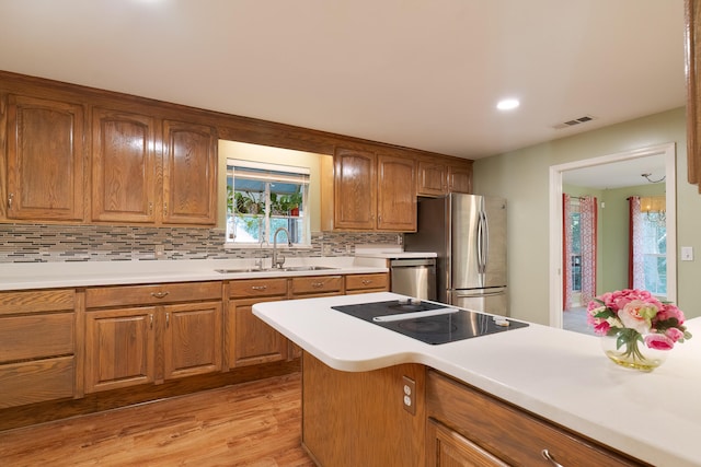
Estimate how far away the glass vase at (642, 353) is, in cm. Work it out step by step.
Opposite edges: (600, 344), (666, 358)
True size: about 16.9 cm
Apparent size = sqrt((666 - 600)^2 + (358 - 344)^2) = 67 px
Focal length: about 350 px
Depth = focal length * true size / apparent size = 350 * 16.9 / 67 = 88.3 cm
